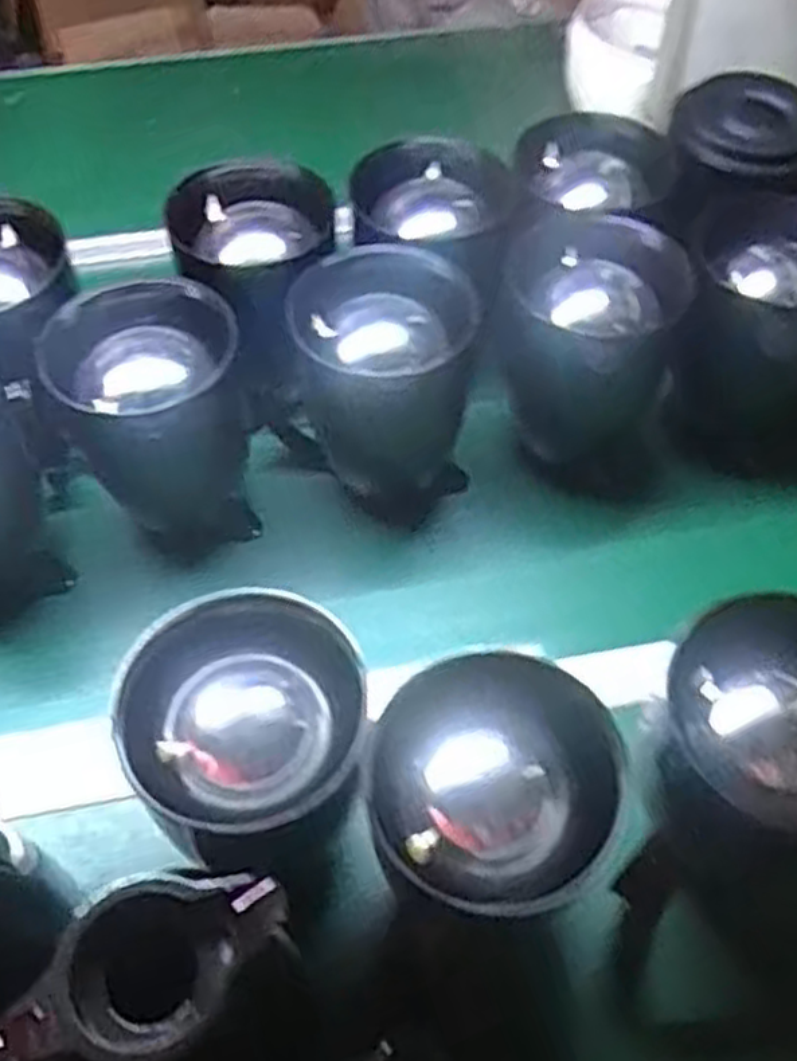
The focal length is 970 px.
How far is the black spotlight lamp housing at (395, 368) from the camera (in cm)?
75.6
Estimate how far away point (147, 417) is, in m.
0.662
